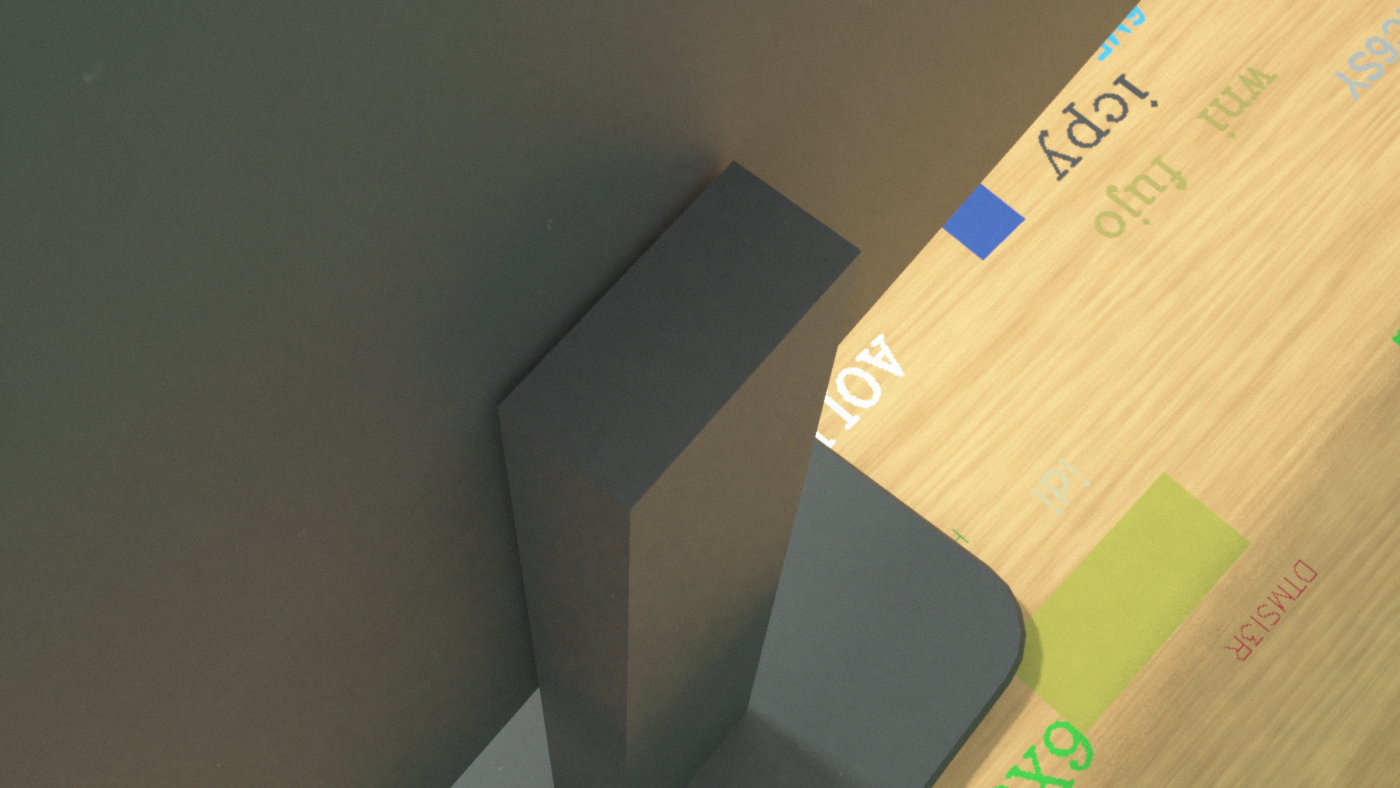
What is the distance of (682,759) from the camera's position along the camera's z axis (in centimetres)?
46.5

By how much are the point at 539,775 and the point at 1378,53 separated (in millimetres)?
391

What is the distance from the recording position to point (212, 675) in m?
0.236

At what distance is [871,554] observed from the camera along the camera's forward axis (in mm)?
538

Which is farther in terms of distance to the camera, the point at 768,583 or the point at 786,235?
the point at 768,583

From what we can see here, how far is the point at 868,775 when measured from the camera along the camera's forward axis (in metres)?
0.510

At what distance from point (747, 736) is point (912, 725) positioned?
48 mm

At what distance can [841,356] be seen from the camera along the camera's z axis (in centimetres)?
57.7

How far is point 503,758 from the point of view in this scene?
50.8 cm

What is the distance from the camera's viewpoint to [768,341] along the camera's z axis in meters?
0.264

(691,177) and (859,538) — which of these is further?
(859,538)

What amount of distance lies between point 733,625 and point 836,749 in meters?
0.131

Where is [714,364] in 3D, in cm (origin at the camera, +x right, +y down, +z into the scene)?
(0.2, -0.4, 26.3)

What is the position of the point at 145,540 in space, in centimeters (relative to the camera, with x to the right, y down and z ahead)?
(-6.1, 1.6, 19.6)

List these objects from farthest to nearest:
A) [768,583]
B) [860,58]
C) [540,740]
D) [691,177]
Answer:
[540,740] > [768,583] > [860,58] > [691,177]

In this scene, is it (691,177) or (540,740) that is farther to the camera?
(540,740)

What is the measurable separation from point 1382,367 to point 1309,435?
0.037 m

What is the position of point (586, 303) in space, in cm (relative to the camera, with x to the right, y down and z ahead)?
(-1.7, -1.4, 26.7)

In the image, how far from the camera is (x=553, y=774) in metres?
0.469

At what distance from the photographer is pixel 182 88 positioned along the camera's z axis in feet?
0.492

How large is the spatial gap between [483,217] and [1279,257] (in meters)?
0.443

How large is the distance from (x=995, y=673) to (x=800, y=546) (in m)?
0.069

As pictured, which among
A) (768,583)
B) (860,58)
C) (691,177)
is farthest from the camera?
(768,583)
